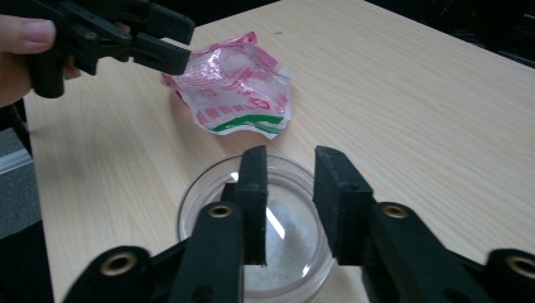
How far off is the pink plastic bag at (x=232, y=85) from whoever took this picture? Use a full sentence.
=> Measured from the camera, the pink plastic bag at (x=232, y=85) is 31.9 centimetres away.
